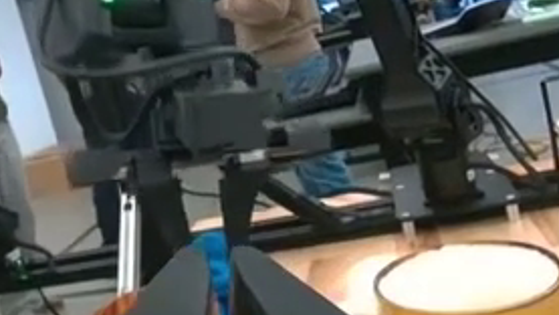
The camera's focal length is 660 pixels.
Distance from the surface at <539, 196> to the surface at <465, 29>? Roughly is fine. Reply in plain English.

The distance separating the surface at <465, 29> and the surface at <539, 196> is roughly 499 mm.

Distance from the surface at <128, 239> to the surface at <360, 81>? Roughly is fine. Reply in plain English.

The distance separating the surface at <360, 81> and the surface at <128, 239> is roughly 323 mm.

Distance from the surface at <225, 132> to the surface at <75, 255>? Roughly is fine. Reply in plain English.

The distance separating the surface at <75, 255> and the surface at <225, 132> is roughly 527 mm.

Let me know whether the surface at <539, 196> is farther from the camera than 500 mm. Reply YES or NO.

YES

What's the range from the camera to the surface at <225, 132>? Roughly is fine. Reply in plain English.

The distance from the camera to the surface at <225, 132> is 430 mm.

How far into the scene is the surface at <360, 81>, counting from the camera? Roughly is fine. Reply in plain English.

The surface at <360, 81> sits 758 mm from the camera.

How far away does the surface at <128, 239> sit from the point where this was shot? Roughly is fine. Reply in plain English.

Along the camera's viewing axis, the surface at <128, 239> is 762 mm out.

